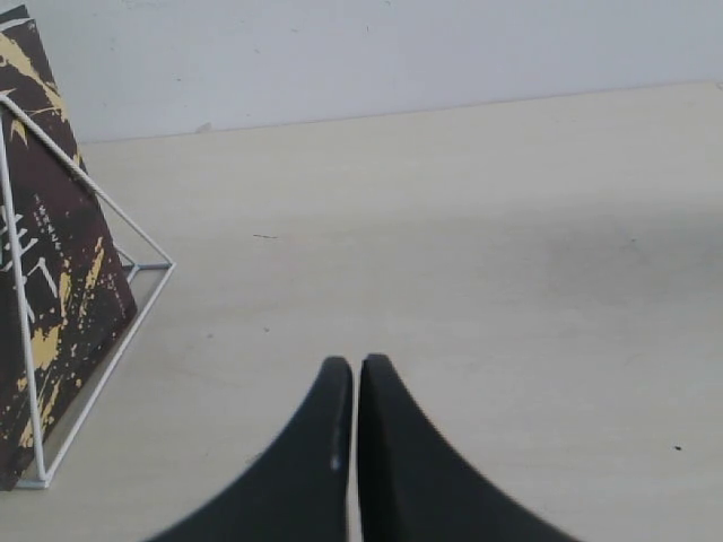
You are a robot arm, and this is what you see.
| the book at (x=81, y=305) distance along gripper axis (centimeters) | 20.9 |
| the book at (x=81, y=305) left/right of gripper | left |
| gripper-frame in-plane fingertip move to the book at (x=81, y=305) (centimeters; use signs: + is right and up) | -16.7, -8.0 |
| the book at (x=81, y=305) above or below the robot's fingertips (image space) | above |
